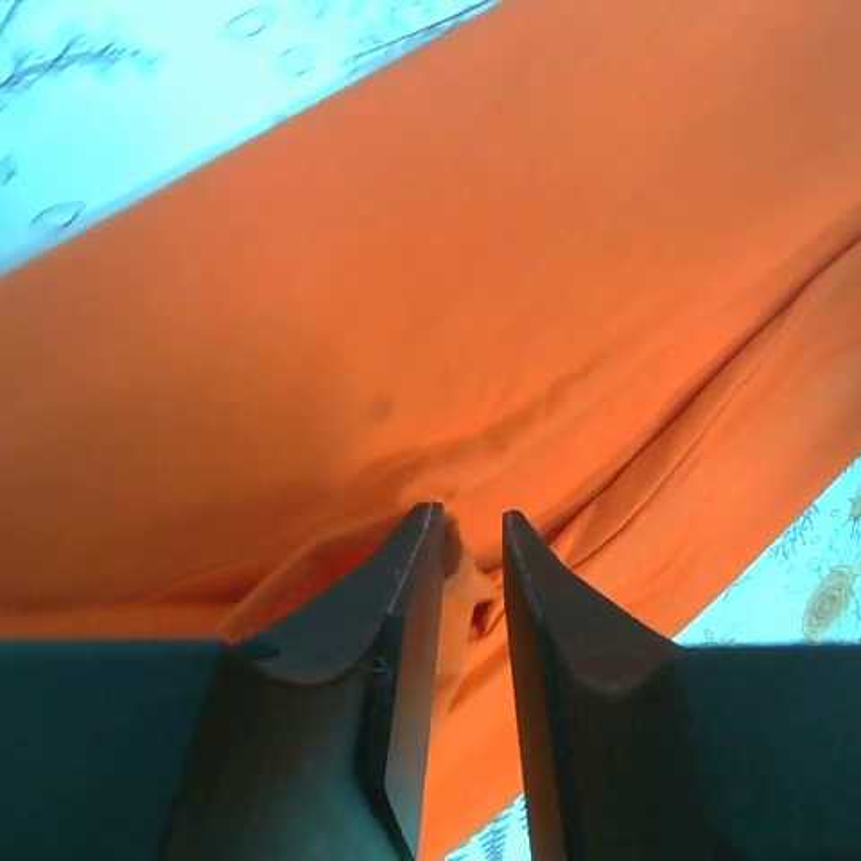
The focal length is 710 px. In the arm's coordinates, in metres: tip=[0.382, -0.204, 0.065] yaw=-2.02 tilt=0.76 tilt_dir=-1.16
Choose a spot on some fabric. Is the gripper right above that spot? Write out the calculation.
Fabric: pixel (605, 269)
Spot straight below the gripper: (377, 457)
Gap right in the image ~ 0.074 m
Gap up in the image ~ 0.045 m
Image right, in the arm's axes = (cos(yaw), sin(yaw)) = (cos(-2.02), sin(-2.02)) = (-0.434, -0.901)
Image up, in the arm's axes = (-sin(yaw), cos(yaw)) = (0.901, -0.434)
Move = gap right * image right + gap up * image up = 0.074 * (-0.434, -0.901) + 0.045 * (0.901, -0.434) = (0.008, -0.086) m
New position = tip + move = (0.382, -0.204) + (0.008, -0.086) = (0.390, -0.290) m
Length of the move = sqrt(0.008**2 + (-0.086)**2) = 0.086 m
Lined up (within 0.02 m)? 0.086 >= 0.02, so no
